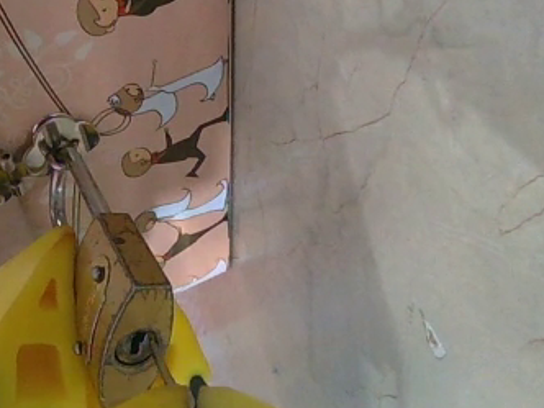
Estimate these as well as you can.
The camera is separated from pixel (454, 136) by 118 mm.
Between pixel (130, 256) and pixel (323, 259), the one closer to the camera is pixel (130, 256).
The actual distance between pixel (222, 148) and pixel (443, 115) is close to 102 mm.
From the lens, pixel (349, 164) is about 154 mm away.
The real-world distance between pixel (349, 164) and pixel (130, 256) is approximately 58 mm.
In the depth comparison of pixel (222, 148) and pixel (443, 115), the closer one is pixel (443, 115).
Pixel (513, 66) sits 100 mm from the camera.
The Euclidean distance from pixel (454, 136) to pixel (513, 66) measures 20 mm.
